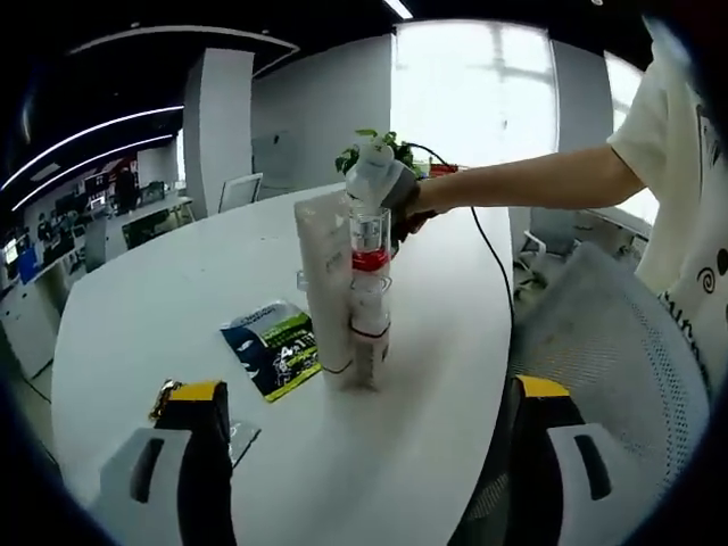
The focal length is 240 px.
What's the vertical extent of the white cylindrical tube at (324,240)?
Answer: 0.181 metres
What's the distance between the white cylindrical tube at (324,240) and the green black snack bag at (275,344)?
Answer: 0.182 metres
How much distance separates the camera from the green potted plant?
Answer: 0.993 metres
